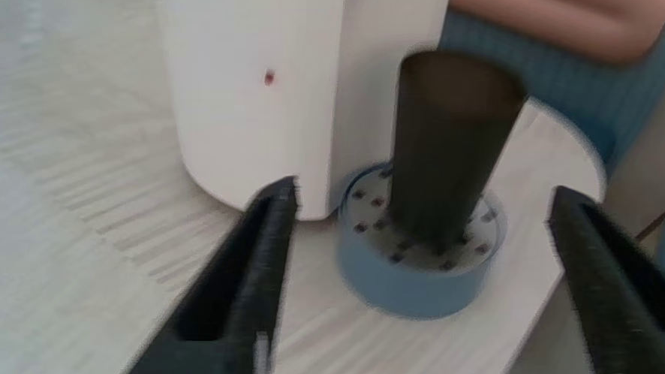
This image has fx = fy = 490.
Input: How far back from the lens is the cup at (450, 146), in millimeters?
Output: 274
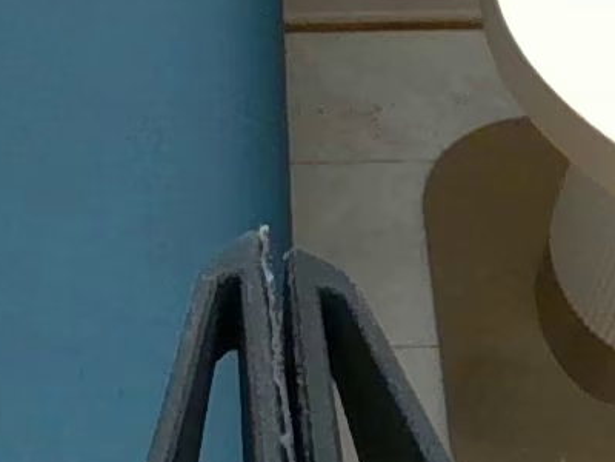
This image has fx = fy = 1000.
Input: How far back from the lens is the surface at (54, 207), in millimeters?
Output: 687
